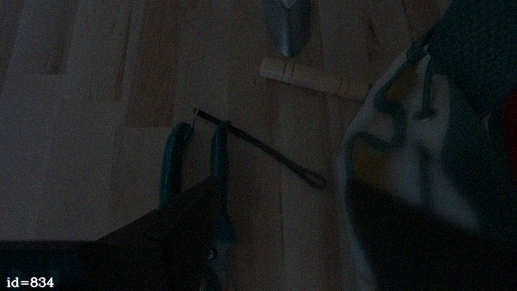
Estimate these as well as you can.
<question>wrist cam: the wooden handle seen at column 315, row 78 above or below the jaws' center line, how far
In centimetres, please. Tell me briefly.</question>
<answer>It's 3.5 centimeters up.</answer>
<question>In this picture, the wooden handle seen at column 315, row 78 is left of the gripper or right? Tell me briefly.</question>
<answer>Confirmed: right.</answer>
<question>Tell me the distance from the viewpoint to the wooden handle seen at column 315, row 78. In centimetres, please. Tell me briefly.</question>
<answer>Close to 22.5 centimeters.</answer>
